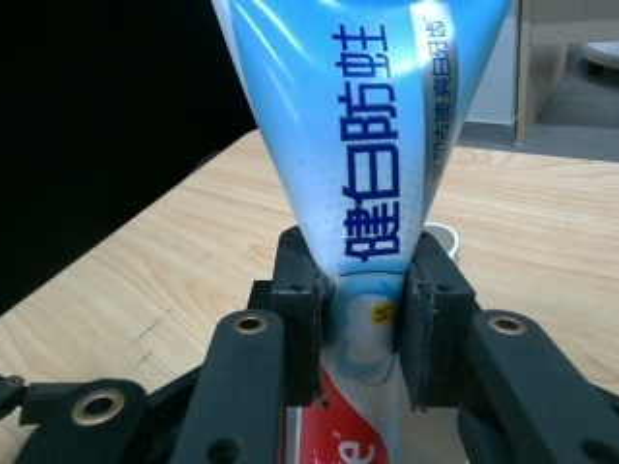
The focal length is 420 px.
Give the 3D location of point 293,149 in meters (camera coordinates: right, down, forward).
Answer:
(-0.003, -0.015, 0.075)

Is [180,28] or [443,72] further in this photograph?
[180,28]

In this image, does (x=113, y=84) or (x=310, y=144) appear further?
(x=113, y=84)

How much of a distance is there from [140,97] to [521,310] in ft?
4.041

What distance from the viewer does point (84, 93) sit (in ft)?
3.573

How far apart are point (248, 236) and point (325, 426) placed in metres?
0.267

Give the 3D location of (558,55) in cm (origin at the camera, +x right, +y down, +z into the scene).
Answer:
(90.1, -64.2, 149.8)

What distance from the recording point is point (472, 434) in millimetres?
68

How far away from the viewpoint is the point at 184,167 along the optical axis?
1414mm

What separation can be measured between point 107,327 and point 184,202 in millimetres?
155

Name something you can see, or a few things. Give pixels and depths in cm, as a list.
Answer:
- blue-and-white plastic toothpaste tube [362, 145]: 7.3 cm

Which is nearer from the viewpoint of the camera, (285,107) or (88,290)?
(285,107)

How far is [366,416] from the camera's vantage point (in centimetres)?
9.2

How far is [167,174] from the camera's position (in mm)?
1365

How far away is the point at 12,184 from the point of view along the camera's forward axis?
1.008 m

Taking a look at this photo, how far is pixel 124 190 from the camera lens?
4.131 ft

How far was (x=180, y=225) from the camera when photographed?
393 millimetres

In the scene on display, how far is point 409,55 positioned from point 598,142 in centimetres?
150.1
